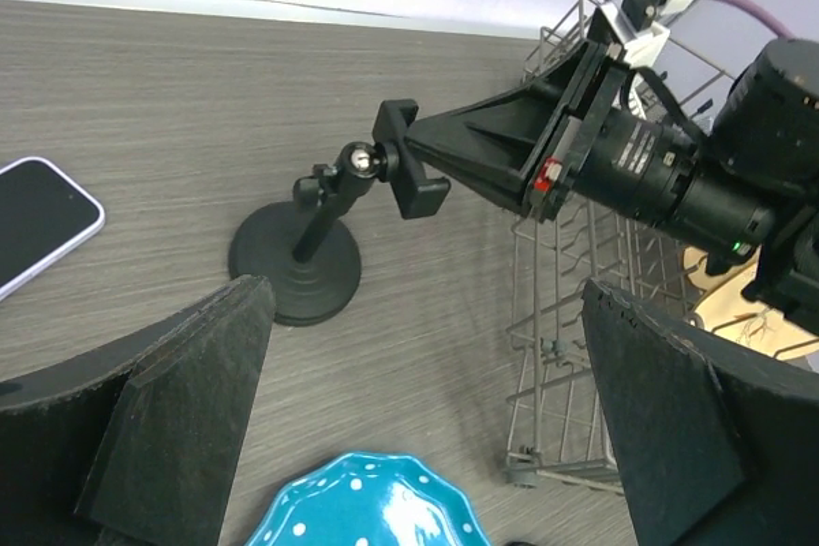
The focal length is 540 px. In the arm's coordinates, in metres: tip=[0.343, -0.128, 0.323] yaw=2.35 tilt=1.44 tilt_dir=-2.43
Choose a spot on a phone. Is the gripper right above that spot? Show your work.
Phone: at (49, 214)
Going straight down, the gripper lands at: (247, 446)
Error right in the picture ≈ -0.166 m
Error up in the picture ≈ 0.144 m
Picture right, in the arm's axes = (cos(yaw), sin(yaw)) = (cos(2.35), sin(2.35)) = (-0.703, 0.711)
Picture up, in the arm's axes = (-sin(yaw), cos(yaw)) = (-0.711, -0.703)
Move = error right × picture right + error up × picture up = -0.166 × (-0.703, 0.711) + 0.144 × (-0.711, -0.703) = (0.014, -0.219) m
New position = tip + move = (0.343, -0.128) + (0.014, -0.219) = (0.357, -0.347) m
Length of the move = √(0.014² + (-0.219)²) = 0.219 m
Lined up (within 0.02 m)? 0.219 ≥ 0.02, so no
